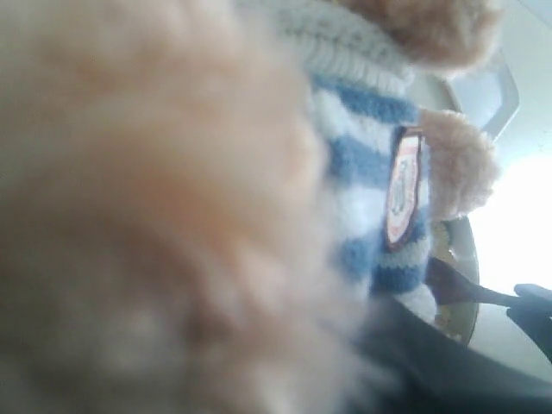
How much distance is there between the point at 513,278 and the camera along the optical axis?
19.09 inches

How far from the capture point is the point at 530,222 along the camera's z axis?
55.0 cm

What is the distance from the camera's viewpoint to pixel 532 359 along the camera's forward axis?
475 millimetres

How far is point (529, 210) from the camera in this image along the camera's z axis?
1.823ft

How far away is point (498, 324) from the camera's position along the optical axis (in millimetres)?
438

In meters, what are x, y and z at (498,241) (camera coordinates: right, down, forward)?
(0.252, 0.060, 0.481)

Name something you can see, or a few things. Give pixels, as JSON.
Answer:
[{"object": "crest badge", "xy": [401, 185]}]

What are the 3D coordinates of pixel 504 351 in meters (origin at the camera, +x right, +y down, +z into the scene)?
(0.234, 0.167, 0.437)

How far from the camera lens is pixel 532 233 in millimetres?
547

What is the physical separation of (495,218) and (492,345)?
0.140 meters

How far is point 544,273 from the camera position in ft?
1.793

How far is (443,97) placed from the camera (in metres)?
0.473
